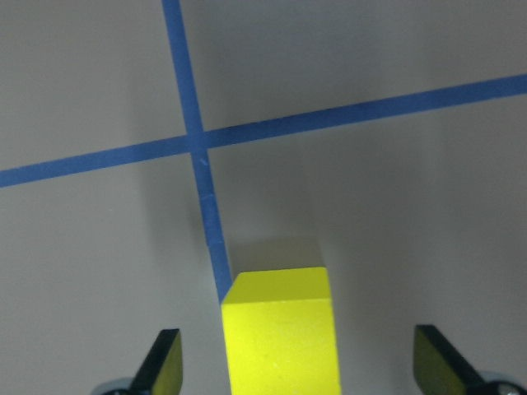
<question>Lateral offset, tool tip to the yellow block near (280, 337)? (Unit: cm)</question>
<answer>left by 0.6 cm</answer>
<question>vertical gripper-frame offset to the yellow block near (280, 337)? (Unit: cm)</question>
<answer>down by 0.3 cm</answer>
<question>distance camera the yellow block near (280, 337)
(Unit: cm)</question>
<answer>16.4 cm</answer>
